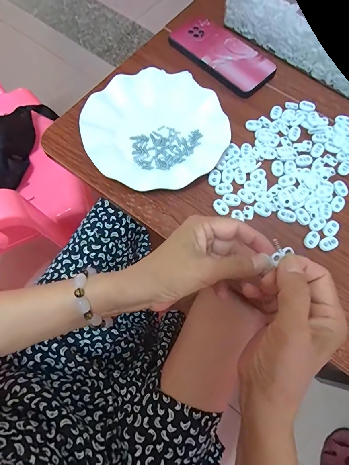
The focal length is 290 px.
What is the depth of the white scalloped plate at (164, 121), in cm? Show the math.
Edges: (79, 129), (230, 129)
Physical size across the view ≈ 20.2 cm
Size in the image = 230 - 79 = 151 px
Depth = focal length × physical size / size in the image = 290 × 20.2 / 151 = 38.8 cm
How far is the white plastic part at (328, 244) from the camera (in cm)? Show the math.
Edges: (318, 244), (338, 244)
Physical size across the view ≈ 2.4 cm
Size in the image = 338 - 318 = 20 px
Depth = focal length × physical size / size in the image = 290 × 2.4 / 20 = 34.8 cm
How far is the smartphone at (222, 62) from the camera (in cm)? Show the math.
Edges: (182, 25), (263, 85)
Physical size across the view ≈ 15.5 cm
Size in the image = √((263 - 182)² + (85 - 25)²) = 101 px
Depth = focal length × physical size / size in the image = 290 × 15.5 / 101 = 44.5 cm
